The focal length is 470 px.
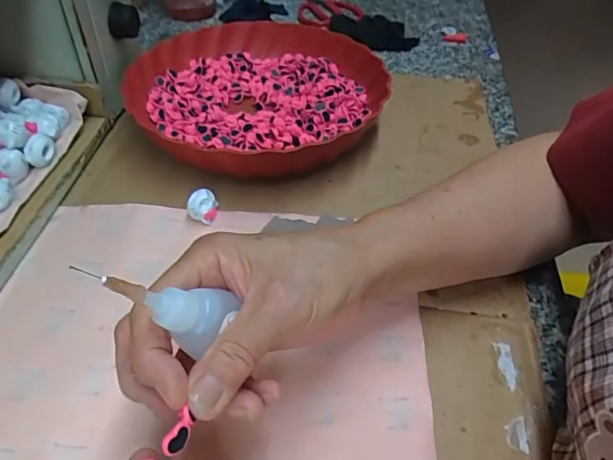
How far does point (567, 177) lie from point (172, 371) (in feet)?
0.890

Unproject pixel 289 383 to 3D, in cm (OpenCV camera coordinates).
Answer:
(-1.0, 9.1, 27.6)

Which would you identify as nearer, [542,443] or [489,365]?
[542,443]

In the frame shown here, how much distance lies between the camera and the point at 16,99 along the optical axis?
39.6 cm

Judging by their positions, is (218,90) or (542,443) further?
(218,90)

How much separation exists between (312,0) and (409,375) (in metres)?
0.625

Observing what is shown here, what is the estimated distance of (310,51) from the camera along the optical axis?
1.711 ft

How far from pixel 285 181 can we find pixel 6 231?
0.213m

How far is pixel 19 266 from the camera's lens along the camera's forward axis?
0.332 meters

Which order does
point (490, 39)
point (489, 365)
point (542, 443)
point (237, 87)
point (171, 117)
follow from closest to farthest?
point (542, 443)
point (489, 365)
point (171, 117)
point (237, 87)
point (490, 39)

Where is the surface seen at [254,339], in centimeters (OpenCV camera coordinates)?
(-2.2, 4.6, 19.3)

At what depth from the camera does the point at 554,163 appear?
1.036ft

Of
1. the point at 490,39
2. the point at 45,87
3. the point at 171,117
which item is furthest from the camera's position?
the point at 490,39

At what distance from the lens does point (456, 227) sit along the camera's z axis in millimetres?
272

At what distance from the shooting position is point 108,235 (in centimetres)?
35.7

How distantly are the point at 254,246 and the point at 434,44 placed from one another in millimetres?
538

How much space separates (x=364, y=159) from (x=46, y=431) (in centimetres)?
31.5

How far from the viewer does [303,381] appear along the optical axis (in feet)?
0.911

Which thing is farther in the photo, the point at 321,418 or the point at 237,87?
the point at 237,87

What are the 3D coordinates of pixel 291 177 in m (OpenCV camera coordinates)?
(-0.013, -0.046, 0.403)

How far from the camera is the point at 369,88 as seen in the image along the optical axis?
47.2 cm

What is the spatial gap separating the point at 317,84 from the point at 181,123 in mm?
145

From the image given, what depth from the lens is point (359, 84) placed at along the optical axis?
0.485m
